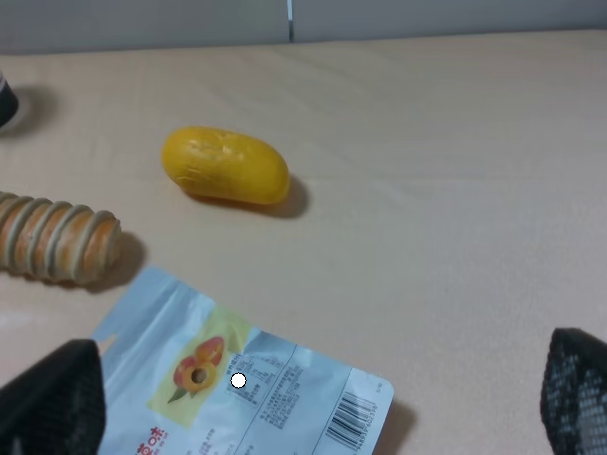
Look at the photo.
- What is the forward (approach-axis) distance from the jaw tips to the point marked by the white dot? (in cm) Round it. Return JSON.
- {"value_cm": 20}
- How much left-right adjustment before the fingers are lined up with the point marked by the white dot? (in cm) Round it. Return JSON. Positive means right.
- {"right_cm": -4}
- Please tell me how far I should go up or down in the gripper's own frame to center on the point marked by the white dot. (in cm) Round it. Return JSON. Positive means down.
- {"down_cm": 15}
